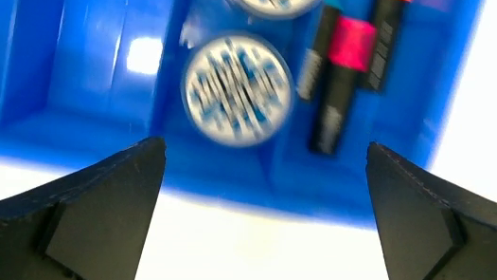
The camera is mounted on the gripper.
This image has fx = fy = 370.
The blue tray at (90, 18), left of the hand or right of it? Left
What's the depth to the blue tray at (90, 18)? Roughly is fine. About 256 mm
